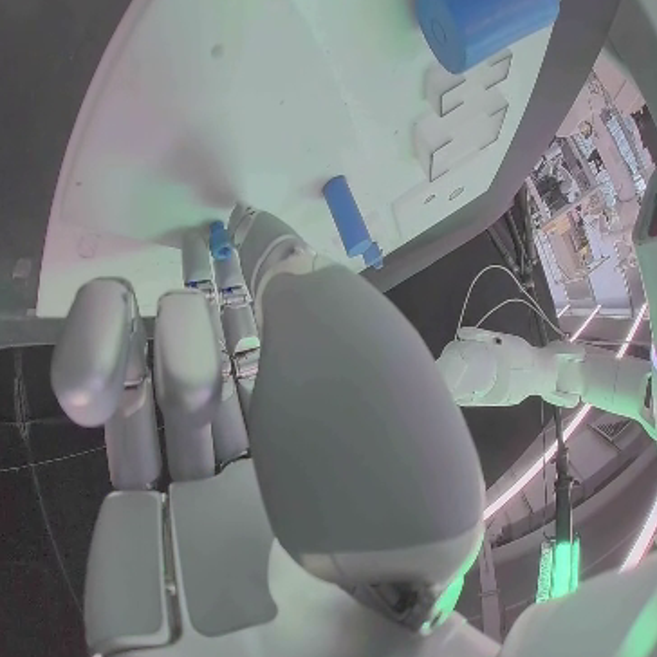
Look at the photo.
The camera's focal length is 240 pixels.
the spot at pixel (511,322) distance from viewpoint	667 millimetres
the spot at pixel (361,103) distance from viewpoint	105 millimetres
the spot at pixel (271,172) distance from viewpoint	119 millimetres
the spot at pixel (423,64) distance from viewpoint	93 millimetres
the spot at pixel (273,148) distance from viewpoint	106 millimetres
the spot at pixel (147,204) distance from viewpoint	90 millimetres
